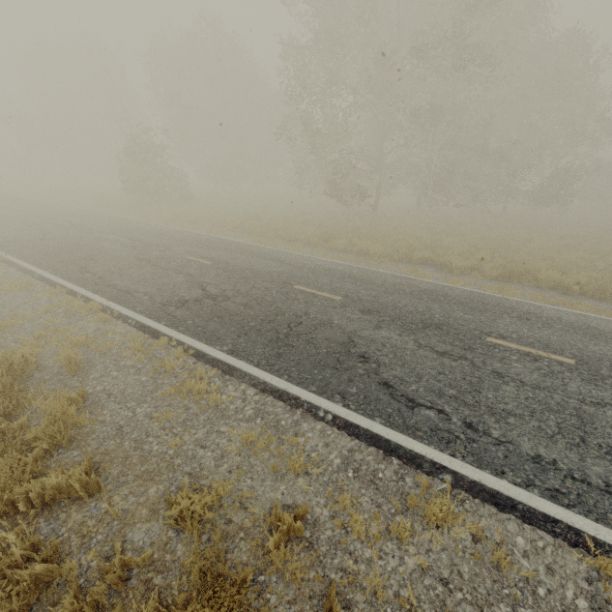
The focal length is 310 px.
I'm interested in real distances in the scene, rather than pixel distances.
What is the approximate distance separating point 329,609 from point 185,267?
9.44m

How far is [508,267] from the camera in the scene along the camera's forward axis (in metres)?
11.3

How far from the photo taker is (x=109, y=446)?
13.4 ft

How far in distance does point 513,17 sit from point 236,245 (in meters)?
20.9

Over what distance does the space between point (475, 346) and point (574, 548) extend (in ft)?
11.9

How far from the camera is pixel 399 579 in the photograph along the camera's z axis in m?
2.88

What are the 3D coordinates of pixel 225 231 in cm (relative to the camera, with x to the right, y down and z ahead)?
(-441, -411, 1707)

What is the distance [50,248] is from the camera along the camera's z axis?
38.0ft

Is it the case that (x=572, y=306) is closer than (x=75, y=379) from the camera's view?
No

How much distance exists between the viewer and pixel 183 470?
380cm

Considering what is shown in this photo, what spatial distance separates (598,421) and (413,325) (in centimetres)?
336

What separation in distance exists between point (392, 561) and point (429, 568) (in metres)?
0.36

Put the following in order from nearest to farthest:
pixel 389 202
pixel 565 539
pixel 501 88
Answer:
pixel 565 539
pixel 501 88
pixel 389 202

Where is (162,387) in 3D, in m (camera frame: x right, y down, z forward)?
(-2.38, 1.35, 5.17)

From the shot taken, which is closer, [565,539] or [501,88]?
[565,539]

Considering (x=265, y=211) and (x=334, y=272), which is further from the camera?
(x=265, y=211)

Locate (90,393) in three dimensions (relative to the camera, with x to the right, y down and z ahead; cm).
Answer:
(-345, 139, 497)

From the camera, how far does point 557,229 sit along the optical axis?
2108 centimetres

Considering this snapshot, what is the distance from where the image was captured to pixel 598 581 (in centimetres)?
291

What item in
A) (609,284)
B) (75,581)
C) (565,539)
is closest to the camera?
(75,581)

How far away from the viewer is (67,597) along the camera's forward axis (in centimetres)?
242
